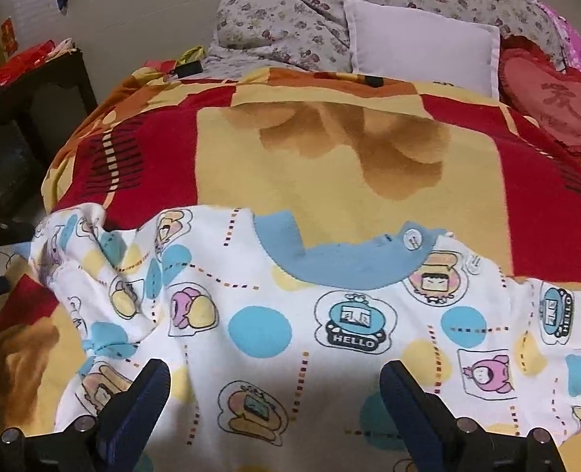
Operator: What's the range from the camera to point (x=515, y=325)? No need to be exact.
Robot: It's about 13 cm away.
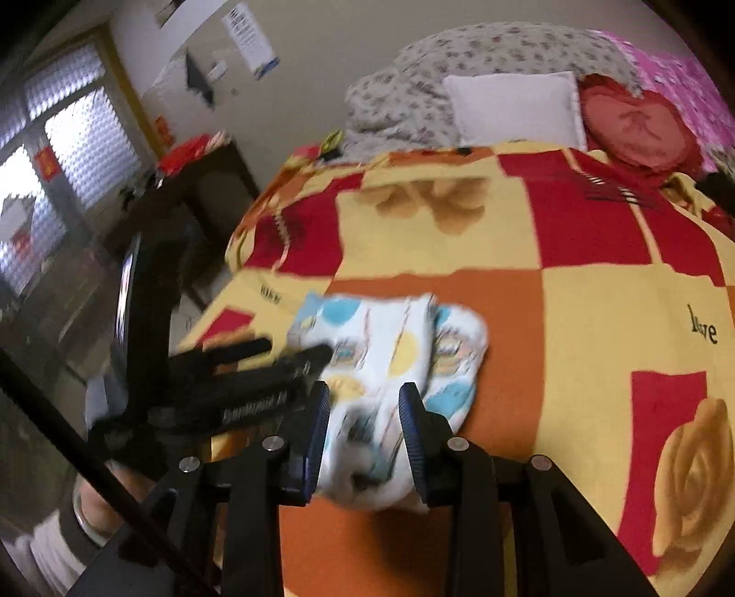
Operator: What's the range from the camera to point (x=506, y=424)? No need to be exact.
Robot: It's about 17 cm away.
